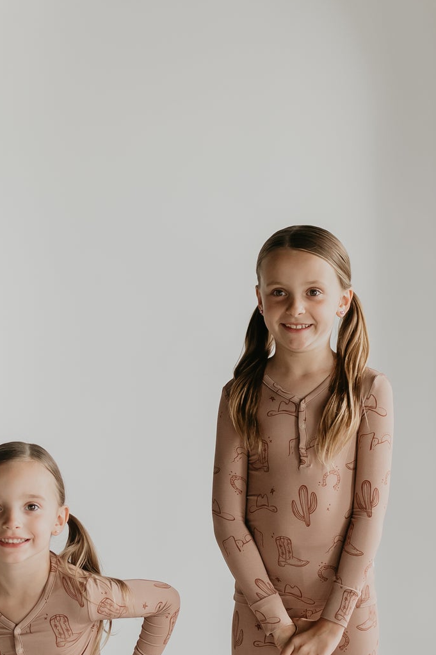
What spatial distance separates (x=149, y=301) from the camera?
124 inches

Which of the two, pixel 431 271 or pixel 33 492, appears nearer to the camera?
pixel 33 492

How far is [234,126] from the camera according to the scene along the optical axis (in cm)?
316

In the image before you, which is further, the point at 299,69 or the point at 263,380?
the point at 299,69

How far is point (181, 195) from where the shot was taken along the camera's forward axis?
10.3 ft

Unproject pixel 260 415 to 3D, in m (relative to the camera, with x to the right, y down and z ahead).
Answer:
(0.08, 0.16, 1.99)

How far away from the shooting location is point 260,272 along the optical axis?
1965 millimetres

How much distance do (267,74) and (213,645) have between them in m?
1.66

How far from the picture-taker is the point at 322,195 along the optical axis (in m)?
3.19

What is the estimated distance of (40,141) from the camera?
313 cm

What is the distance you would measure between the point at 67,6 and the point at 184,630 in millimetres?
1816

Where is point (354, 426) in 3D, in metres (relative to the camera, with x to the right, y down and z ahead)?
(0.24, 0.18, 1.94)

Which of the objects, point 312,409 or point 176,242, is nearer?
point 312,409

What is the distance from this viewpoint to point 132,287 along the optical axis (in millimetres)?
3147

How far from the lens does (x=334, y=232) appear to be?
3269mm

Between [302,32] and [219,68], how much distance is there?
10.1 inches

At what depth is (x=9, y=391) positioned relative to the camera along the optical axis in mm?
3135

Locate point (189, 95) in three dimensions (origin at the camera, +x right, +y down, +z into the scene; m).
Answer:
(-0.08, -0.65, 3.15)

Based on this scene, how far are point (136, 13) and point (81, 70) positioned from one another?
0.22 m

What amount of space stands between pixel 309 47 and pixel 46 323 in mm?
1085

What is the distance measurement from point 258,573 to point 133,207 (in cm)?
146
